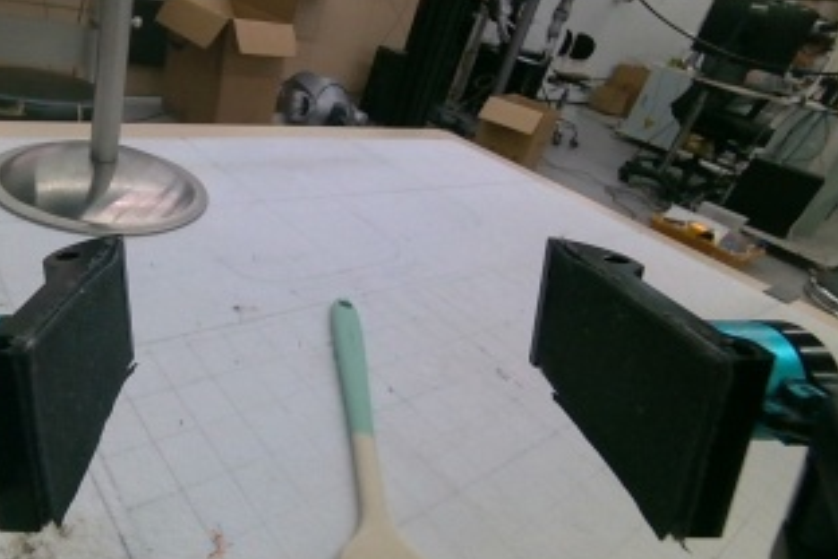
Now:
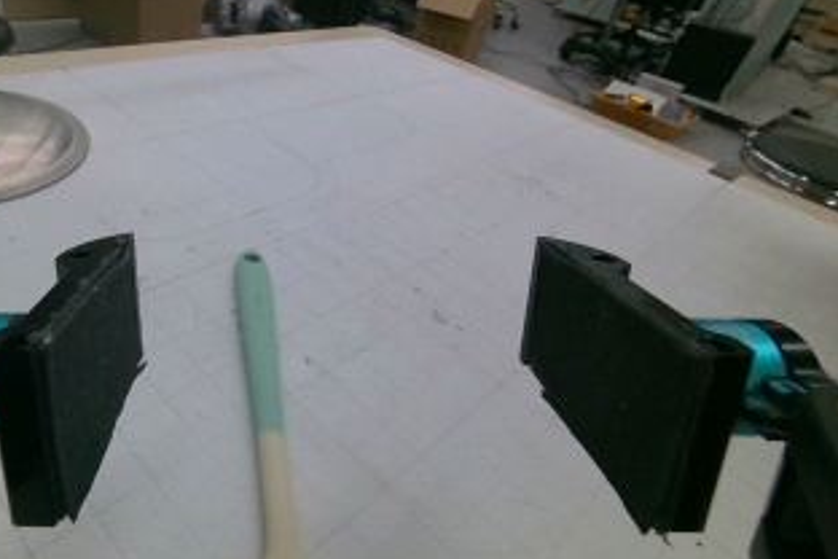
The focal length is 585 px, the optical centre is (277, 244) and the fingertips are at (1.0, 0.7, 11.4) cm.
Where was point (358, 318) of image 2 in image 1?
[433, 364]
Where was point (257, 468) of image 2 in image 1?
[352, 459]
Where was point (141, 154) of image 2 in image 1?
[248, 213]
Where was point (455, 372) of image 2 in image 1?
[515, 418]
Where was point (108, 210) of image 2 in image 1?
[225, 253]
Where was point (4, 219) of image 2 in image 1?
[144, 248]
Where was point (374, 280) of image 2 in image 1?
[446, 337]
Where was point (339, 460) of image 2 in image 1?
[418, 466]
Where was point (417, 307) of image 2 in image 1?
[483, 363]
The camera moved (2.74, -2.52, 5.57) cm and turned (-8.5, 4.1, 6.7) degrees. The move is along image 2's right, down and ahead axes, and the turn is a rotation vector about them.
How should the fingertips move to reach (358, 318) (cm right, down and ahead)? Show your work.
In image 1: (433, 364)
Lens distortion: small
Without the rotation = (433, 364) rotated by (8.5, -4.1, -6.7) degrees = (394, 259)
Shift in y = 259 − 318 = -59 px
Pixels from centre = 259 − 244 = 15 px
Depth = (focal length × move down − pixels from centre × move ahead) ÷ shift = (585 × (-2.52) − 15 × 5.57) ÷ (-59) = (-1474.2 − 83.55) ÷ (-59) = -1557.75 ÷ (-59) = 26.4 cm
Right of the camera = (x − centre x) × depth ÷ focal length = (358 − 277) × 26.4 ÷ 585 = 3.7 cm
Down from the camera = (y − centre y) × depth ÷ focal length = (318 − 244) × 26.4 ÷ 585 = 3.3 cm
From the fingertips = (right, down, depth) − fingertips = (3.7, 3.3, 26.4) − (1.0, 0.7, 11.4) = (2.7, 2.6, 15.0) cm
If I closed now, would that point be between the fingertips? no
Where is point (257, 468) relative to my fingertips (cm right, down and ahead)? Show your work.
In image 1: (352, 459)
Lens distortion: small
Without the rotation = (352, 459) rotated by (8.5, -4.1, -6.7) degrees = (326, 357)
Shift in y = 357 − 468 = -111 px
Pixels from centre = 357 − 244 = 113 px
Depth = (focal length × move down − pixels from centre × move ahead) ÷ shift = (585 × (-2.52) − 113 × 5.57) ÷ (-111) = (-1474.2 − 629.41) ÷ (-111) = -2103.61 ÷ (-111) = 19.0 cm
Right of the camera = (x − centre x) × depth ÷ focal length = (257 − 277) × 19.0 ÷ 585 = -0.6 cm
Down from the camera = (y − centre y) × depth ÷ focal length = (468 − 244) × 19.0 ÷ 585 = 7.3 cm
From the fingertips = (right, down, depth) − fingertips = (-0.6, 7.3, 19.0) − (1.0, 0.7, 11.4) = (-1.6, 6.6, 7.6) cm
If I closed now, would that point be between the fingertips? no
